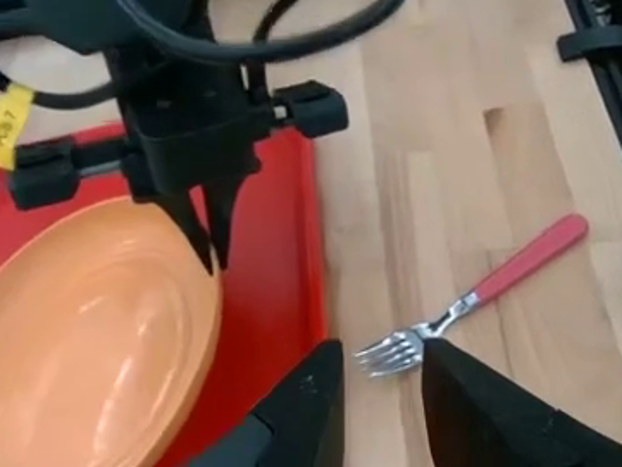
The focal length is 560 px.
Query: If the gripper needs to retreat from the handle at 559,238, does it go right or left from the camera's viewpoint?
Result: left
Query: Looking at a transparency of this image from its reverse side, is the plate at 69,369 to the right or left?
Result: right
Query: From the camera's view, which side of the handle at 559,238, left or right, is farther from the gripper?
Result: right
